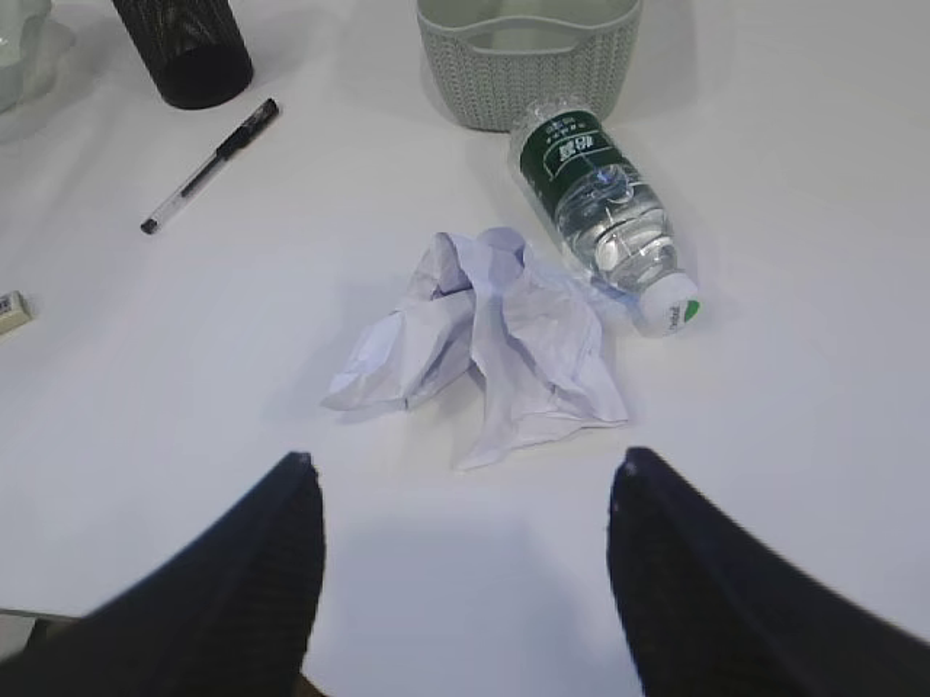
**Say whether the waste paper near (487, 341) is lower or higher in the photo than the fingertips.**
higher

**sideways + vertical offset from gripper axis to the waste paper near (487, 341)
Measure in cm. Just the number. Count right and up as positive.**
(1.8, -8.8)

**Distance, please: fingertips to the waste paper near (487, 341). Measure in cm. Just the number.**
24.6

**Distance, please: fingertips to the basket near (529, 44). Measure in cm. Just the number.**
39.1

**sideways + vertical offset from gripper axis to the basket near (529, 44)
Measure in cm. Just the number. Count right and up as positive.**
(5.1, 4.6)

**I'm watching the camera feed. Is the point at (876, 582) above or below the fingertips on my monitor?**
below

